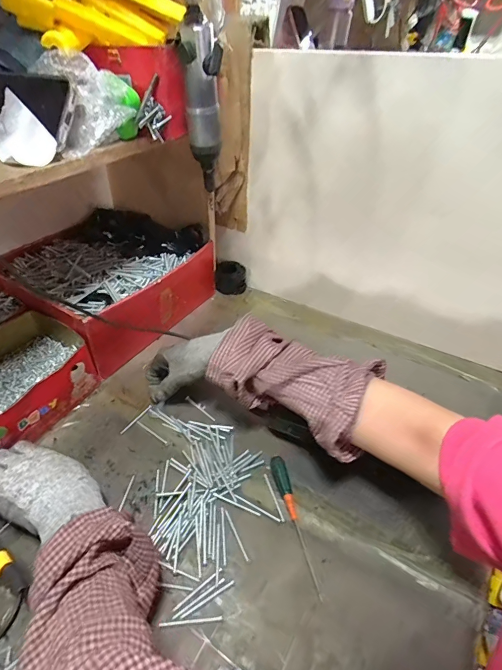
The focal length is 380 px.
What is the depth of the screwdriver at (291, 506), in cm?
40.6
